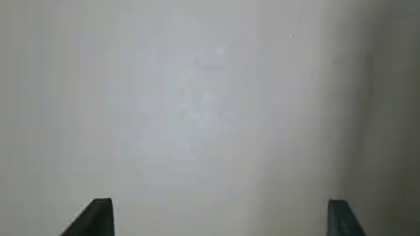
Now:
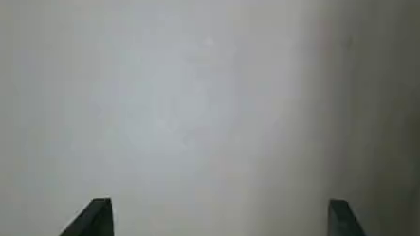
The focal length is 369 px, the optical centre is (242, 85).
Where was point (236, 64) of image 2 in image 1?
[248, 76]
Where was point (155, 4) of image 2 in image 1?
[167, 11]
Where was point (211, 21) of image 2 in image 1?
[224, 30]
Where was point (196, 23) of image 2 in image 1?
[208, 32]
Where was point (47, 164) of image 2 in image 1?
[55, 168]
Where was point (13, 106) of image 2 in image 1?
[24, 109]
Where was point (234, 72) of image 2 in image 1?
[246, 84]
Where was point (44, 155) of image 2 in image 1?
[52, 160]
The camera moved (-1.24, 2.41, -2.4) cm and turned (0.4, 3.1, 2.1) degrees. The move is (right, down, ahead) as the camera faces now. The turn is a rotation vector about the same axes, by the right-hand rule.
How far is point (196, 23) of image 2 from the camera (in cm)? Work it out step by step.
In image 1: (208, 32)
Lens distortion: small
Corrected for the turn = (208, 32) rotated by (-0.4, -3.1, -2.1) degrees = (186, 36)
Parallax in y = 36 - 23 = 13 px
Pixels from centre = 36 - 85 = -49 px
Depth = (focal length · move down - pixels from centre · move ahead) / parallax = (369 · 2.41 - (-49) · (-2.4)) / 13 = (889.29 - 117.6) / 13 = 771.69 / 13 = 59.4 cm
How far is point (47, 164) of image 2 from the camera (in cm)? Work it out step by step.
In image 1: (55, 168)
Lens distortion: small
Corrected for the turn = (55, 168) rotated by (-0.4, -3.1, -2.1) degrees = (32, 181)
Parallax in y = 181 - 164 = 17 px
Pixels from centre = 181 - 85 = 96 px
Depth = (focal length · move down - pixels from centre · move ahead) / parallax = (369 · 2.41 - 96 · (-2.4)) / 17 = (889.29 - (-230.4)) / 17 = 1119.69 / 17 = 65.9 cm
